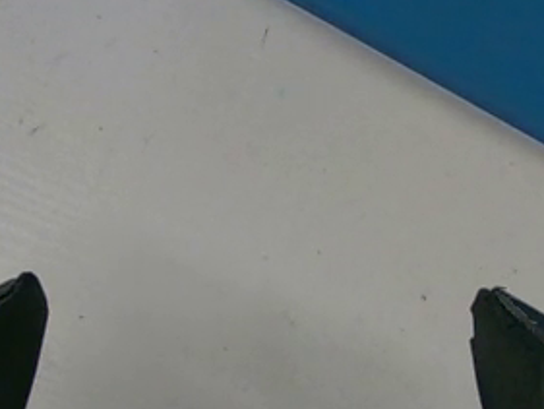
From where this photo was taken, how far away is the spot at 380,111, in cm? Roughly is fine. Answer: 42 cm from the camera.
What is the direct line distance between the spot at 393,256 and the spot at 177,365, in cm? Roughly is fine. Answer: About 13 cm.
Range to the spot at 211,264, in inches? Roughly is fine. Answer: About 14 in.
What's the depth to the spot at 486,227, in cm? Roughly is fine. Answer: About 42 cm.
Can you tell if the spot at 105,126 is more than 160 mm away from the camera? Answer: yes
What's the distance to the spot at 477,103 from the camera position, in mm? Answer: About 444 mm.
